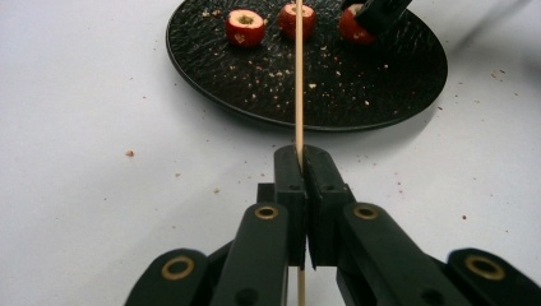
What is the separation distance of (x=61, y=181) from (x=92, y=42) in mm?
133

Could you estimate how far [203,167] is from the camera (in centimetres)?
15.8

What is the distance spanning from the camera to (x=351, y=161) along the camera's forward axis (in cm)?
16.7

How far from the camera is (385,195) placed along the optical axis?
15.5 cm

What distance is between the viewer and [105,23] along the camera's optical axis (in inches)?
9.36

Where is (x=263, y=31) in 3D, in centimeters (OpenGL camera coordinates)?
(-0.6, 9.3, -21.0)

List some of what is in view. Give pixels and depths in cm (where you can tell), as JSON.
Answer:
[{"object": "fruit", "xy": [246, 27], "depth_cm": 20.0}, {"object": "thin wooden skewer", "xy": [297, 96]}, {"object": "plate", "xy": [319, 89], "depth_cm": 18.9}]

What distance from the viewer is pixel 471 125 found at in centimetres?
19.4

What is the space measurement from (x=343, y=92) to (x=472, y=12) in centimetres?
23.7

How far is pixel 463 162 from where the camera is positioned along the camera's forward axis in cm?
17.3

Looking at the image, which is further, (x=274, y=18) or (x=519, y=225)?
(x=274, y=18)

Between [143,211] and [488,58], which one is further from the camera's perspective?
[488,58]

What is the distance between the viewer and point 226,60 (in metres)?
0.198

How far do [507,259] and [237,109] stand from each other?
15.7 centimetres

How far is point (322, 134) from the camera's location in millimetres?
179

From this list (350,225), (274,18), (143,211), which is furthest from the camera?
(274,18)

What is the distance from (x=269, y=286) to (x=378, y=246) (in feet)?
0.081

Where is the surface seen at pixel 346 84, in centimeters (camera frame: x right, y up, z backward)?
(5.3, 4.8, -19.5)
